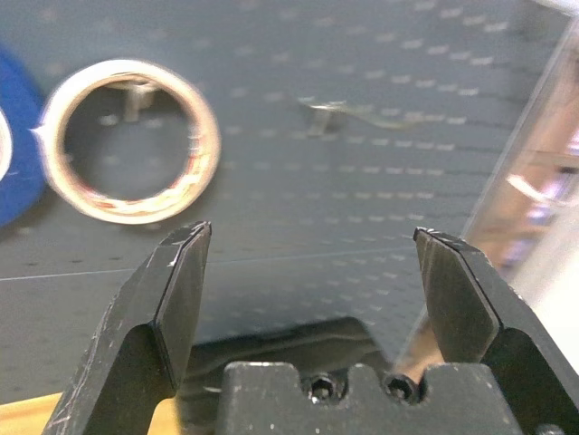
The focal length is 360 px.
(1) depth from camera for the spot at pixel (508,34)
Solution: about 28.5 centimeters
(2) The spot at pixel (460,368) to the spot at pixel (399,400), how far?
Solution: about 1.3 centimeters
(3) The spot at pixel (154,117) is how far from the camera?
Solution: about 22.1 centimeters
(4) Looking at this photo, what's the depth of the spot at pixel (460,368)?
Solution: about 6.5 centimeters
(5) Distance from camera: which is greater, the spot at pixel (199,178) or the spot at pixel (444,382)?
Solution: the spot at pixel (199,178)
